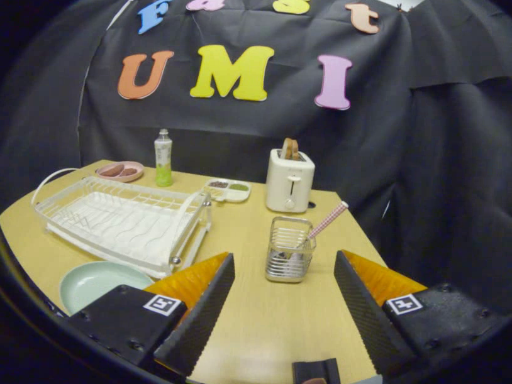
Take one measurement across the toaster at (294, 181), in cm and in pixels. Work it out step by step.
Physical size: about 12.4 cm
Opposite edges: (267, 178), (311, 183)
Size in pixels = sqrt((311 - 267)^2 + (183 - 178)^2) = 44 px
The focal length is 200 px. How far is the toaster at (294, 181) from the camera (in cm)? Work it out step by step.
Distance = focal length * physical size / size in pixels = 200 * 12.4 / 44 = 56.4 cm
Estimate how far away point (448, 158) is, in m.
0.585
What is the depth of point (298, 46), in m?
0.741
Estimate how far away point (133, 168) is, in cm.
67.0
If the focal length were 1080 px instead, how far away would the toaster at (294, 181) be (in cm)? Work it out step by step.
Distance = focal length * physical size / size in pixels = 1080 * 12.4 / 44 = 304.4 cm
